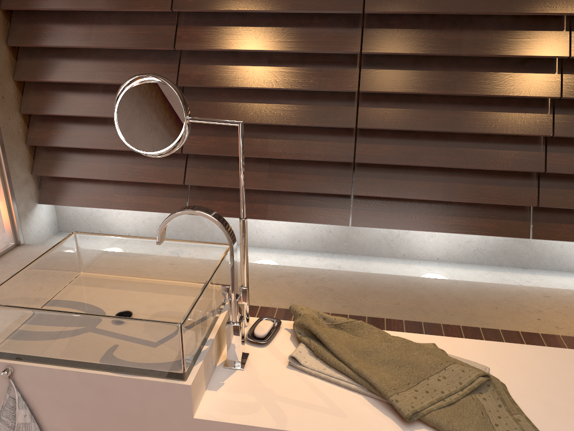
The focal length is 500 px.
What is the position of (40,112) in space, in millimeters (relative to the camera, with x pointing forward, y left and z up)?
(2899, 1437, 600)

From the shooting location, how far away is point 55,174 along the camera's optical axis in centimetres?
304

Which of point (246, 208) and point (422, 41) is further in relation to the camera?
point (246, 208)

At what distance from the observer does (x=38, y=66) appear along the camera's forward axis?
284cm

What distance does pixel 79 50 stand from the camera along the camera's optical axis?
282 cm

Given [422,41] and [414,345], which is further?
[422,41]

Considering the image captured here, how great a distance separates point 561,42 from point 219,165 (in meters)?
1.86

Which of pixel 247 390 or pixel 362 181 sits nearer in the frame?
pixel 247 390

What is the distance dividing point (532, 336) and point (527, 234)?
699mm

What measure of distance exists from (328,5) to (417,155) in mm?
893

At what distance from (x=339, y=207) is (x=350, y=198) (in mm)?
78

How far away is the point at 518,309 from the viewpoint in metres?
2.42

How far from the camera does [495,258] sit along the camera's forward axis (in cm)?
297

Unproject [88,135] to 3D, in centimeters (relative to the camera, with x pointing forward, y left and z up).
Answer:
(294, 117, 47)

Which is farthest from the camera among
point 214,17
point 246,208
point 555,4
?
point 246,208

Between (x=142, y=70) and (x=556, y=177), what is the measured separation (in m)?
2.31

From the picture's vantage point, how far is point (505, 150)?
2.61 meters

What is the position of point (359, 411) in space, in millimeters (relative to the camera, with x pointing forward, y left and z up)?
(963, -141, -378)

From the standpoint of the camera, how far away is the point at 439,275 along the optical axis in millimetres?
2868

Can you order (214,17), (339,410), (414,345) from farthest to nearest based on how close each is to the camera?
(214,17)
(414,345)
(339,410)

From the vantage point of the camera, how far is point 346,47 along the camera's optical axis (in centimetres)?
251

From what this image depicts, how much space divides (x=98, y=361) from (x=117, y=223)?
249 cm

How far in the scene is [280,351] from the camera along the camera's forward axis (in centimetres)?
113
